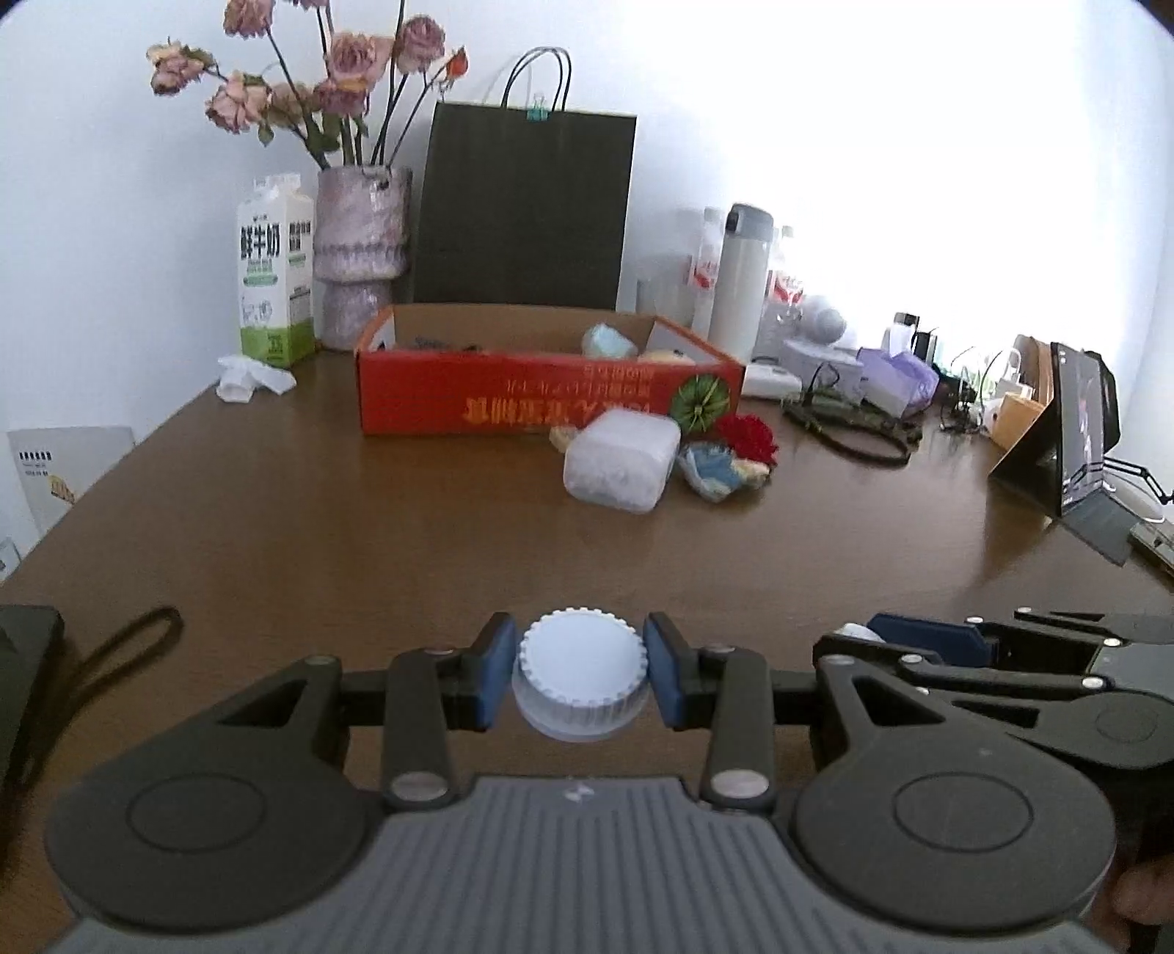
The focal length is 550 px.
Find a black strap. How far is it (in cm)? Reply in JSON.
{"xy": [130, 638], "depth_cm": 19.6}
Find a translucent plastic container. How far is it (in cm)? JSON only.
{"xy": [622, 460], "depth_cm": 34.8}
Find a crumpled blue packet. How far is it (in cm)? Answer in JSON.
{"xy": [716, 470], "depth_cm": 39.4}
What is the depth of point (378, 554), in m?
0.291
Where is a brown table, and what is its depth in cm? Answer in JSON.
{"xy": [367, 528], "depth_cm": 31.2}
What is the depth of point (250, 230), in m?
0.493
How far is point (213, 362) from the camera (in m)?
0.715
